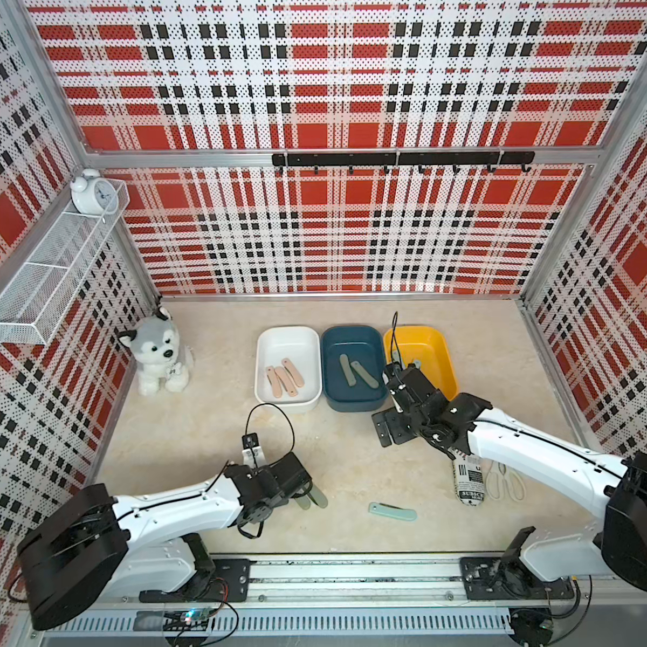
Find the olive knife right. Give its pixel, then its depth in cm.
(372, 382), 103.2 cm
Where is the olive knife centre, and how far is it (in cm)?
(344, 360), 107.6 cm
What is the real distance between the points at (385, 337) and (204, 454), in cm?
53.8
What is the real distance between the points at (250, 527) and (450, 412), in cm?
50.2
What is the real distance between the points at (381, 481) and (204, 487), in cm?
44.5
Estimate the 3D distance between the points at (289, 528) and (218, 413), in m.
0.338
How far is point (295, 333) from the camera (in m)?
1.075
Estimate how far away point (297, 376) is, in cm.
106.0
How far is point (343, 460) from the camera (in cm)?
89.9
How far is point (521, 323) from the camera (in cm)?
118.6
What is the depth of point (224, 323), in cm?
116.9
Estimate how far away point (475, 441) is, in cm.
55.4
